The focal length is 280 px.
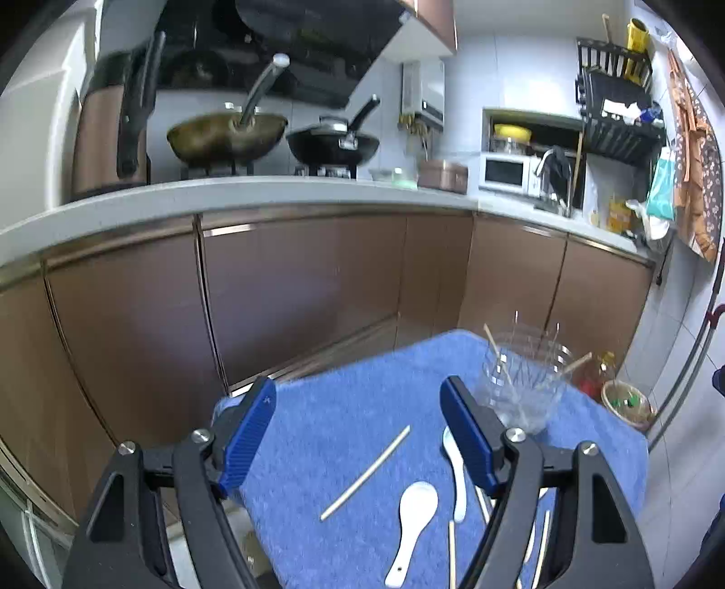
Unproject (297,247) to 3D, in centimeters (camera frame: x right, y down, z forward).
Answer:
(-11.7, -10.9, 50.8)

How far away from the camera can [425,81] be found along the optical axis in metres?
1.221

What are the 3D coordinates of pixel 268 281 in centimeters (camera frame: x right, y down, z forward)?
(-16.3, -4.3, 48.2)

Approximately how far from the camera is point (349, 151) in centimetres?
76.4

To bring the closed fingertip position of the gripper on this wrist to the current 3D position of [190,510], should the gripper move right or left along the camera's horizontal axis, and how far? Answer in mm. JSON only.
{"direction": "left", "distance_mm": 40}

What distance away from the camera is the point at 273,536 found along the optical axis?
0.689ft

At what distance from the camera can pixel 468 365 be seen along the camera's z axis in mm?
541

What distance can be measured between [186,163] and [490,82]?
6.077 feet

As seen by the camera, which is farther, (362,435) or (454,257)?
(454,257)

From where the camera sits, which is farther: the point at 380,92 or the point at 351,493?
the point at 380,92

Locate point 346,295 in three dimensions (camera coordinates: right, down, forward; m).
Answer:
(-0.029, -0.023, 0.657)

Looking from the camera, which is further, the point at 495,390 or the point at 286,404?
the point at 286,404

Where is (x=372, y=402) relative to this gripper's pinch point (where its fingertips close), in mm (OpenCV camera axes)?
(23, 125, 305)

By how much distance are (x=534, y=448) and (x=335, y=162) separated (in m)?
0.905

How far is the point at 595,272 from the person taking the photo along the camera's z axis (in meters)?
0.839

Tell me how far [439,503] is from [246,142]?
0.757 metres

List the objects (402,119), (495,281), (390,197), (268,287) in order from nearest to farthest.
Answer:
(268,287), (390,197), (495,281), (402,119)

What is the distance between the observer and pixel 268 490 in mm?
266

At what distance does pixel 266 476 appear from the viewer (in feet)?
0.932

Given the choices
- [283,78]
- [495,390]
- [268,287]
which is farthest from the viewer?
[283,78]

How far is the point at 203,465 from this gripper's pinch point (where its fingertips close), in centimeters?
8.3

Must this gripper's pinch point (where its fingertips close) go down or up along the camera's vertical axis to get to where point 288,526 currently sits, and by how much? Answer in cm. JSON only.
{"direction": "down", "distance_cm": 20.8}

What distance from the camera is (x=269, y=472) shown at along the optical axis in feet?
0.954

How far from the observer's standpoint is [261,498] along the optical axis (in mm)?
253

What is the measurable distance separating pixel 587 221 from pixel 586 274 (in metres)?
0.556

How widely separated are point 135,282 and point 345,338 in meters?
0.509

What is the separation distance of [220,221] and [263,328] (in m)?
0.216
